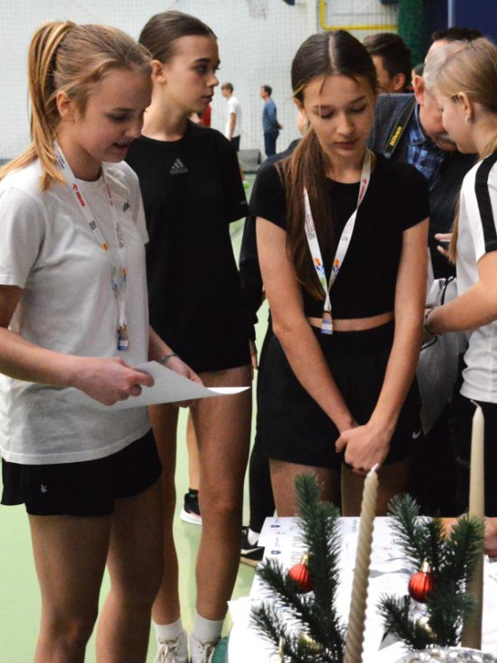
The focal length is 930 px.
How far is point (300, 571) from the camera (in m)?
0.84
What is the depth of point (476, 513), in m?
0.98
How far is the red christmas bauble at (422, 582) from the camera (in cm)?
87.7
